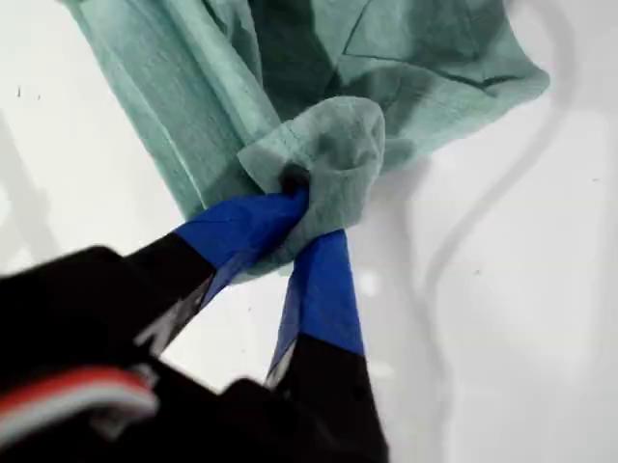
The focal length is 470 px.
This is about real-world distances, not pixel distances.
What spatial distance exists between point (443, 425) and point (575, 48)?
0.703 feet

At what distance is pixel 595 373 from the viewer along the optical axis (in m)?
0.246

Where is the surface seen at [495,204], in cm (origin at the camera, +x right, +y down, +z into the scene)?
(9.2, -1.3, 23.2)

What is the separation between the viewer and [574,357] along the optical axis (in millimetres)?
247

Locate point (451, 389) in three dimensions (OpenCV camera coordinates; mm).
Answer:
(84, 92, 276)

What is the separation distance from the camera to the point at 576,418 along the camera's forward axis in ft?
0.846

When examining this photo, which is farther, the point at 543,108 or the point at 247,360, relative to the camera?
the point at 247,360

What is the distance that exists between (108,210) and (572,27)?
11.17 inches

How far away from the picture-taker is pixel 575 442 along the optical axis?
262 mm

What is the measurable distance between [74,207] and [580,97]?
31.0cm

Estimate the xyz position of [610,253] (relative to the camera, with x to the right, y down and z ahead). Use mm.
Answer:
(142, 10, 224)

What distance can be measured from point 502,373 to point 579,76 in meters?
0.156

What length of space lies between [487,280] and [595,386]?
0.079 meters

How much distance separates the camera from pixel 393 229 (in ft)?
0.827

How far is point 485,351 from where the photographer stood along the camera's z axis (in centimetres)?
26.1

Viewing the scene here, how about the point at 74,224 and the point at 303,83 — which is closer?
the point at 303,83

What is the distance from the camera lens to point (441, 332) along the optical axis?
266 millimetres

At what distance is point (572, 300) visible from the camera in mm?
237

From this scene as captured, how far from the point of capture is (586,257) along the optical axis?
22.7 cm

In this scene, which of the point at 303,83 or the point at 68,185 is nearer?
the point at 303,83

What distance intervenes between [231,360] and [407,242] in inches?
5.92
